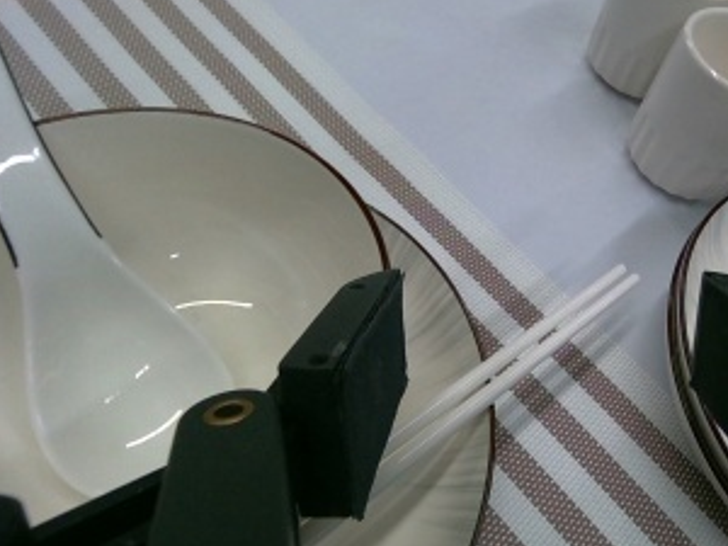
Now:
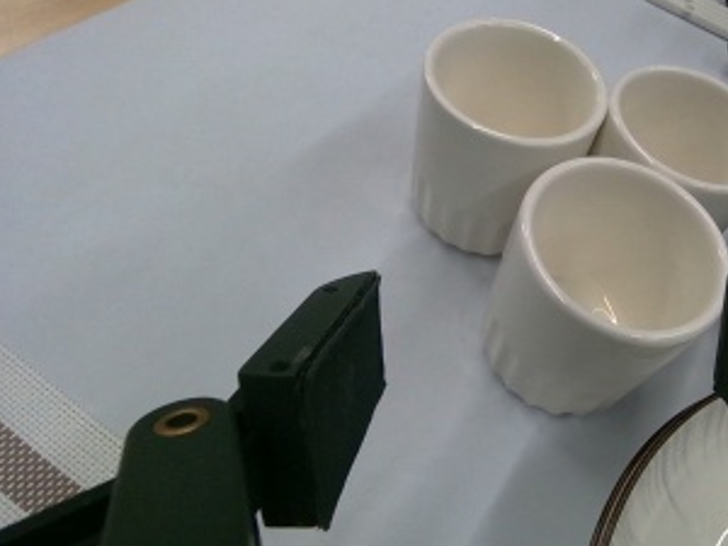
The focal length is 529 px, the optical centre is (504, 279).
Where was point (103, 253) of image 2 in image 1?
[388, 41]
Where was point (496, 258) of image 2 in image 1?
[642, 96]
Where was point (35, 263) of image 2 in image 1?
[351, 37]
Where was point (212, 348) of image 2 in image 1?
[452, 105]
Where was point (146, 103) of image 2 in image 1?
out of view
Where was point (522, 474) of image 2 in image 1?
[643, 223]
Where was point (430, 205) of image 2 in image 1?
[604, 50]
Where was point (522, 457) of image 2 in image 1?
[644, 214]
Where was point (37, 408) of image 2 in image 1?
[355, 109]
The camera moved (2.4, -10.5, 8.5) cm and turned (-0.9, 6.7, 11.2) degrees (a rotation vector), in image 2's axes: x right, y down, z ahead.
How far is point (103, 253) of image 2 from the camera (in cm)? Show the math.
Match in image 1: (388, 41)
Lens distortion: small
With the camera's turn undone = (388, 41) rotated by (0.9, -6.7, -11.2) degrees = (273, 56)
Shift in y = 56 - 253 = -197 px
Pixels from centre = 56 - 279 = -223 px
Depth = (focal length * move down - pixels from centre * move ahead) / shift = (529 * (-10.5) - (-223) * 8.5) / (-197) = (-5554.5 - (-1895.5)) / (-197) = -3659 / (-197) = 18.6 cm
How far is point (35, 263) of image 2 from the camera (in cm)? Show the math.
Match in image 1: (351, 37)
Lens distortion: small
With the camera's turn undone = (351, 37) rotated by (0.9, -6.7, -11.2) degrees = (232, 58)
Shift in y = 58 - 263 = -205 px
Pixels from centre = 58 - 279 = -221 px
Depth = (focal length * move down - pixels from centre * move ahead) / shift = (529 * (-10.5) - (-221) * 8.5) / (-205) = (-5554.5 - (-1878.5)) / (-205) = -3676 / (-205) = 17.9 cm
